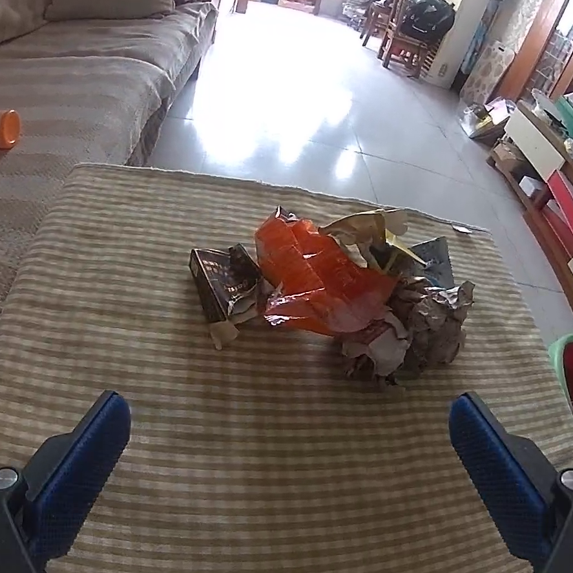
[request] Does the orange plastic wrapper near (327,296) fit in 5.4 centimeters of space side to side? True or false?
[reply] False
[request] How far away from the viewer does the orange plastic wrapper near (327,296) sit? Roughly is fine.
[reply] 10 inches
